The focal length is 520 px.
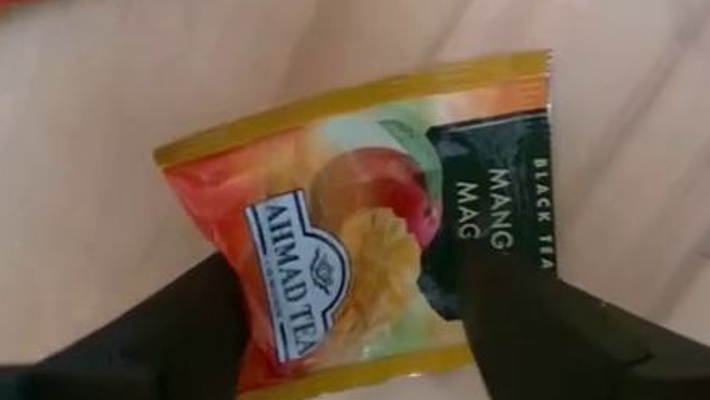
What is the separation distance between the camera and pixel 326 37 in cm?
9.7

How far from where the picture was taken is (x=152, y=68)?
97mm

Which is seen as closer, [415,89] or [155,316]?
[155,316]

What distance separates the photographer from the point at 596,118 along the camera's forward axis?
105 millimetres

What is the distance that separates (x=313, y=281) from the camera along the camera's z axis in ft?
0.304

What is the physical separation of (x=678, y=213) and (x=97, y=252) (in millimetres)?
120

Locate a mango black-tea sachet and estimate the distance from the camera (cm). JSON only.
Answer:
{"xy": [370, 220], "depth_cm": 9.5}

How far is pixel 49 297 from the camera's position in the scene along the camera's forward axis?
10.8cm

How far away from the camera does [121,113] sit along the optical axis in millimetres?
99

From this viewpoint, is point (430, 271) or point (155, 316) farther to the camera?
point (430, 271)

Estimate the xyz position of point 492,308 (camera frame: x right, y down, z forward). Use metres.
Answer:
(0.023, 0.018, 0.092)

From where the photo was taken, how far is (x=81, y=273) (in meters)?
0.107

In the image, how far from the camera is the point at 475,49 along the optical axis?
100 millimetres

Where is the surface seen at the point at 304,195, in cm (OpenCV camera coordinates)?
(-0.9, -0.1, 9.0)

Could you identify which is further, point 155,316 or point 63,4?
point 63,4

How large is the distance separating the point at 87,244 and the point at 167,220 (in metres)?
0.018

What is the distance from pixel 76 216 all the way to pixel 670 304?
0.413 ft

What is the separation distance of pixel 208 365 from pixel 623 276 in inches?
3.41
